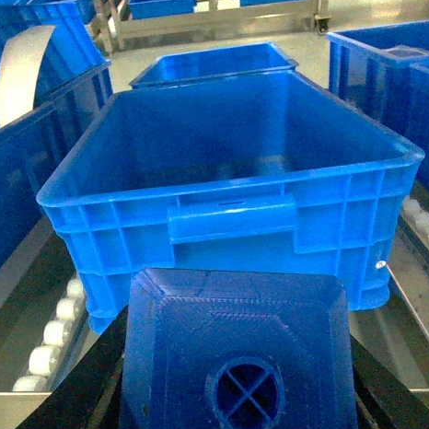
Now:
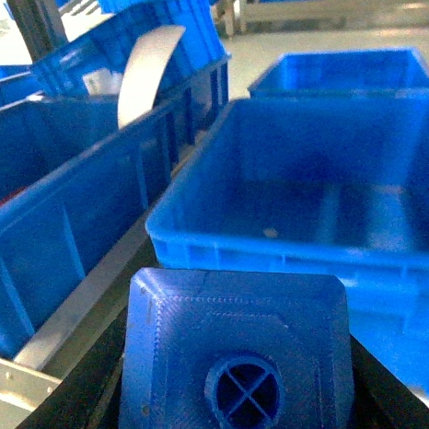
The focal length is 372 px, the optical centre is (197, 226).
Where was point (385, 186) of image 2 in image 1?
[268, 156]
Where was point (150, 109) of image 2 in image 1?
[31, 110]
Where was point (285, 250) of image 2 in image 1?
[179, 192]
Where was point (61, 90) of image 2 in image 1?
out of view
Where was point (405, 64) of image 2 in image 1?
[267, 55]
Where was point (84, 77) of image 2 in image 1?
out of view
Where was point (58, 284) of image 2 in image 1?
out of view
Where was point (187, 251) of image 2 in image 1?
[84, 214]
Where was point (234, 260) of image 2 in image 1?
[131, 213]
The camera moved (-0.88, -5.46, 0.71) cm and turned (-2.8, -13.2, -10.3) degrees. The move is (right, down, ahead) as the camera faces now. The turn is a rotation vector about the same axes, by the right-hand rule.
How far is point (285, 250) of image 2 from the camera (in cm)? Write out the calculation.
Match in image 1: (179, 192)
Lens distortion: small
With the camera's turn undone = (179, 192) rotated by (2.8, 13.2, 10.3) degrees = (273, 178)
Disparity in y = 178 - 250 = -72 px
Pixels from centre = 178 - 226 = -48 px
Depth = (focal length * move down - pixels from centre * move ahead) / disparity = (372 * (-5.46) - (-48) * 0.71) / (-72) = (-2031.12 - (-34.08)) / (-72) = -1997.04 / (-72) = 27.7 cm
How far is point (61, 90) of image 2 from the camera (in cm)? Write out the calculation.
Match in image 1: out of view, so can't triangulate
Estimated depth: about 80.7 cm
